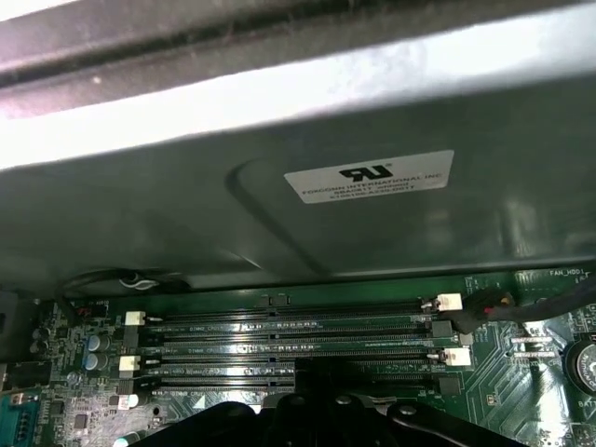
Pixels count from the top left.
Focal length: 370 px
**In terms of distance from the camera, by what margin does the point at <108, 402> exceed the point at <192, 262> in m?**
0.051 m.

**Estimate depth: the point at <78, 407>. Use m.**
0.187 m.

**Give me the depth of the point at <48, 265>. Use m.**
0.128 m.

